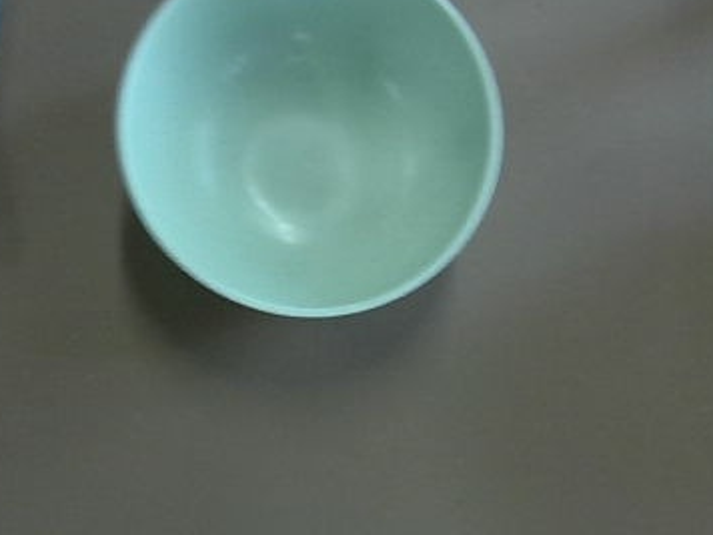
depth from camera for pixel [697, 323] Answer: It's roughly 37.6 centimeters from the lens.
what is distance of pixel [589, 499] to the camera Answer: Around 36.6 centimeters.
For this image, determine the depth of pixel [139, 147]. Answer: Roughly 33.5 centimeters from the viewpoint.
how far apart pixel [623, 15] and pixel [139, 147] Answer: Looks like 20.4 centimeters.
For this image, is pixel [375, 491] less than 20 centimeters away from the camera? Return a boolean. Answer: false
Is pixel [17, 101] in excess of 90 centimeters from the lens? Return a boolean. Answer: false
